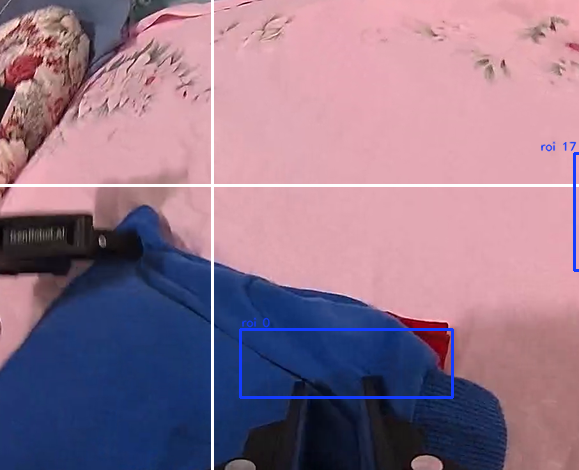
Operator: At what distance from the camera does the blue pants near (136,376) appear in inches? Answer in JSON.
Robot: {"answer_in": 6}
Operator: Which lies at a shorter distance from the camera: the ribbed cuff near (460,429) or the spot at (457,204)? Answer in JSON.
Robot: {"answer": "ribbed cuff near (460,429)"}
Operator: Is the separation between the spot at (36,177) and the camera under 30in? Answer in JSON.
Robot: {"answer": true}
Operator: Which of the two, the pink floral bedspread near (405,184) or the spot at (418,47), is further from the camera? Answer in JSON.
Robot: {"answer": "spot at (418,47)"}
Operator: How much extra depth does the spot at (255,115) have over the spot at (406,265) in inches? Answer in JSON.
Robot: {"answer_in": 5}
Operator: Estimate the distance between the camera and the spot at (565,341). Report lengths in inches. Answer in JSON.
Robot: {"answer_in": 5}
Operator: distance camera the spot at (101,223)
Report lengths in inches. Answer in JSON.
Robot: {"answer_in": 12}
